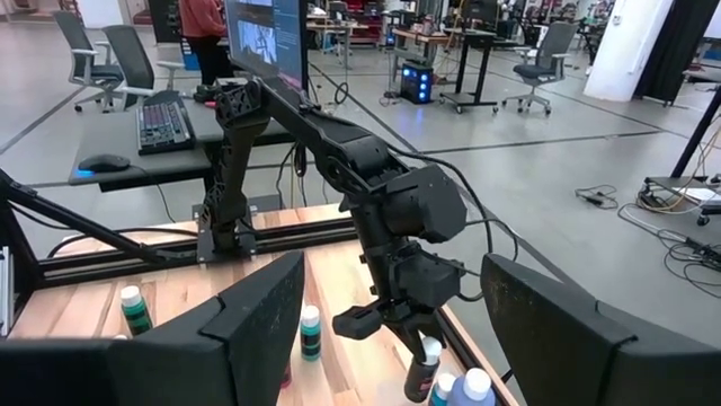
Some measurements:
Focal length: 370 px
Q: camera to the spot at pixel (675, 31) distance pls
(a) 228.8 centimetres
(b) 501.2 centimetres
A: b
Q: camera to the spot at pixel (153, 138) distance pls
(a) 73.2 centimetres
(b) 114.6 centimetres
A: b
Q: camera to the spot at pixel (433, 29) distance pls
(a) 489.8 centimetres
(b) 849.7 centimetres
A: a
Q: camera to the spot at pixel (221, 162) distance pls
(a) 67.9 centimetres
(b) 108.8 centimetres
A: a
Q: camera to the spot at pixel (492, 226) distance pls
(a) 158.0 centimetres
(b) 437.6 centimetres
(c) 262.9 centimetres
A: c
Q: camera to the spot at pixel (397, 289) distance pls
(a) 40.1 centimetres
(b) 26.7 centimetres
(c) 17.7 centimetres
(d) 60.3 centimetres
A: a
